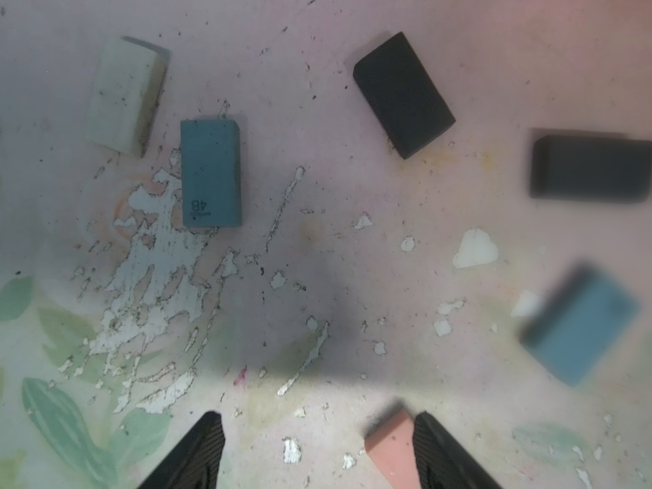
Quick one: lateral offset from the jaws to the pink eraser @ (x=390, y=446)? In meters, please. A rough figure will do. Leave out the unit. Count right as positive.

+0.03

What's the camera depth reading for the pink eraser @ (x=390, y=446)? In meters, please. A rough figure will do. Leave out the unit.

0.13

